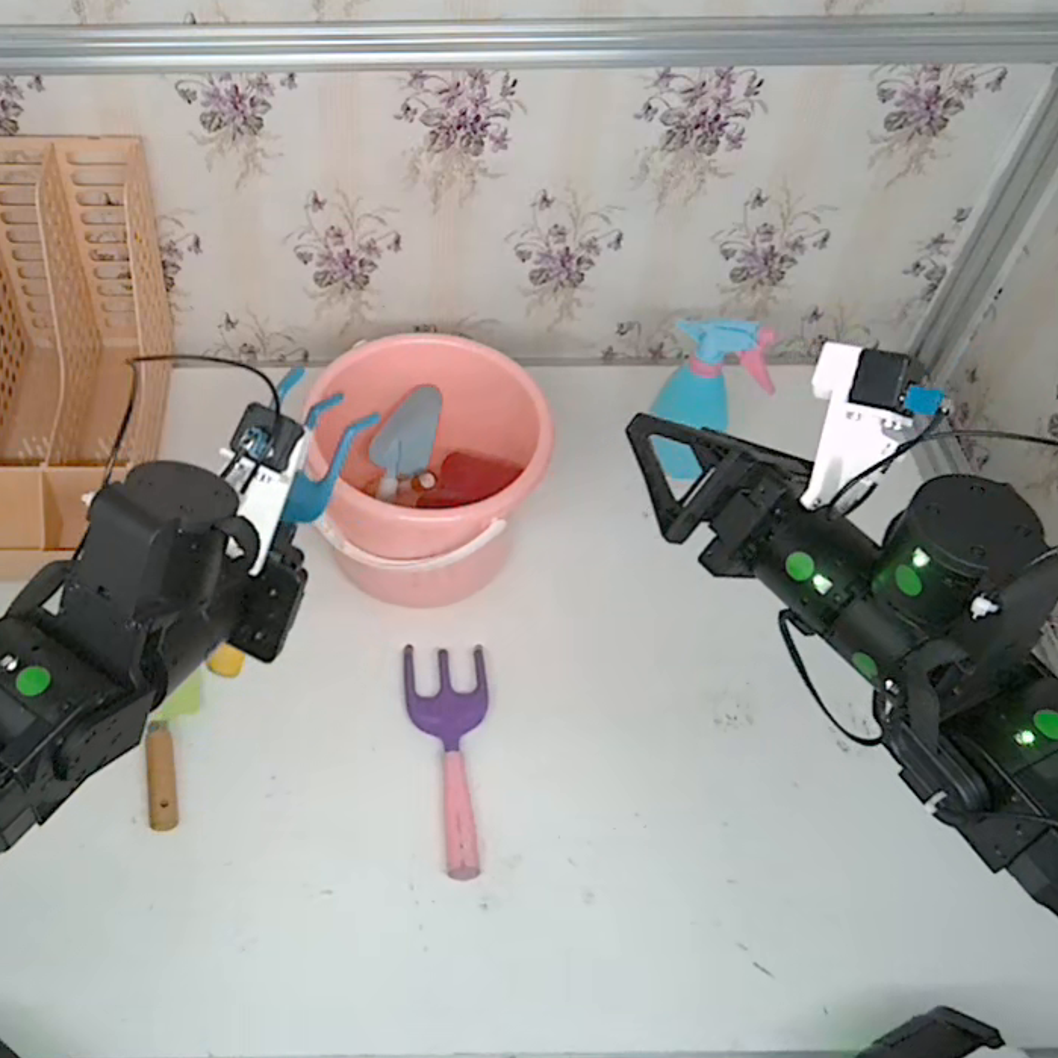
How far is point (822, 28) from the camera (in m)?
0.977
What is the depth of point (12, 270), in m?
1.156
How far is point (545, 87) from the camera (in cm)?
103.8
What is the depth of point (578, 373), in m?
1.240
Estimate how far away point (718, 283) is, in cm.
120.2
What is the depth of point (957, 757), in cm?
51.1
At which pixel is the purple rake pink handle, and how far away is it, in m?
(451, 710), 0.954 m
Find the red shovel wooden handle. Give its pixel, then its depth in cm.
(462, 477), 99.6 cm
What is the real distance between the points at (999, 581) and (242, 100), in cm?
79.4
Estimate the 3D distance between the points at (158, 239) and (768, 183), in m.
0.627
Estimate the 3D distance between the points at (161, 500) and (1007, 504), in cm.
39.3
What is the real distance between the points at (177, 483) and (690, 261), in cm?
80.4
